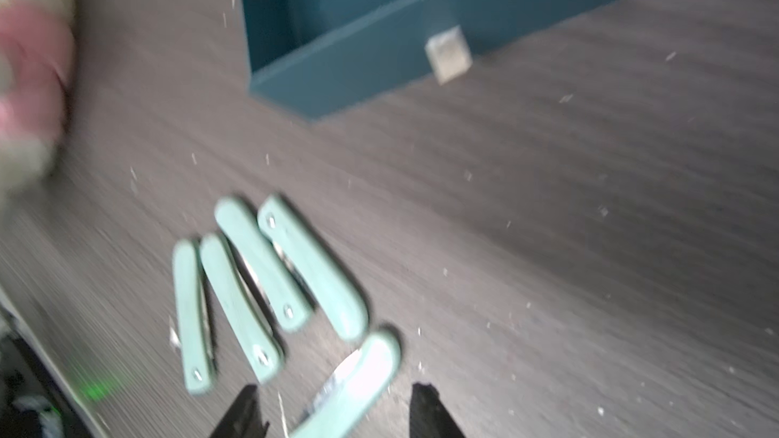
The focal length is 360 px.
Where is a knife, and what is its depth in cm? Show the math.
Pixel: (360, 377)
Edge pixels: (322, 387), (360, 419)
Size in the image = √((360 − 322)² + (419 − 387)²) = 50 px
Physical size ≈ 2.9 cm
Depth = focal length × physical size ÷ size in the image = 360 × 2.9 ÷ 50 = 20.9 cm
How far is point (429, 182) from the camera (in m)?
0.202
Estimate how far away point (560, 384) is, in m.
0.168
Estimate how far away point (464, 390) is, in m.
0.186
